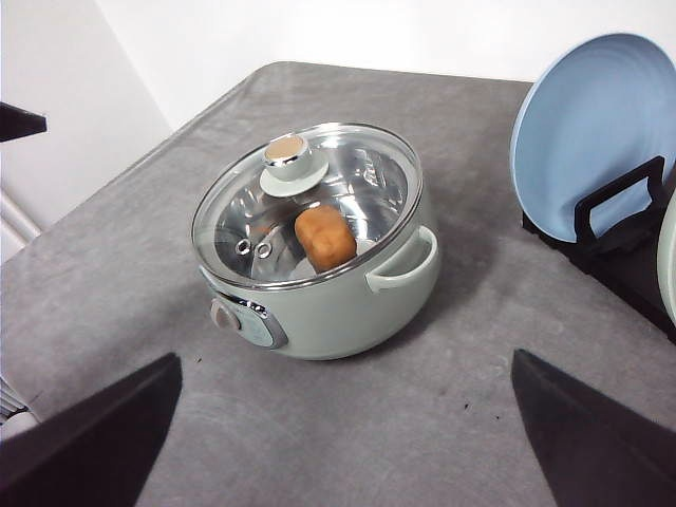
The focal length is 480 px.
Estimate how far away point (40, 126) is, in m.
0.364
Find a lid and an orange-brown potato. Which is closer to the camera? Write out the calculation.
Lid: pixel (355, 168), depth ~ 54.1 cm
Orange-brown potato: pixel (324, 237), depth ~ 48.9 cm
Compare the depths: 48.9 < 54.1
Closer: orange-brown potato
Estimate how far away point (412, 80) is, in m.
0.858
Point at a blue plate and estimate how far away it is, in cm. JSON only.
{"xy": [597, 116], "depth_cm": 47.9}
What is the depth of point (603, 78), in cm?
46.3
